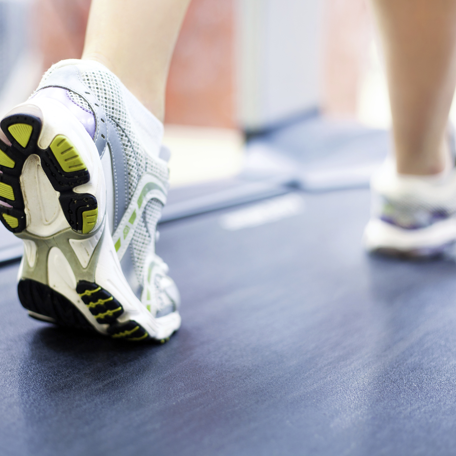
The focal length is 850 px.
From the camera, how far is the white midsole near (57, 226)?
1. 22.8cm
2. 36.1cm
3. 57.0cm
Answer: 3. 57.0cm
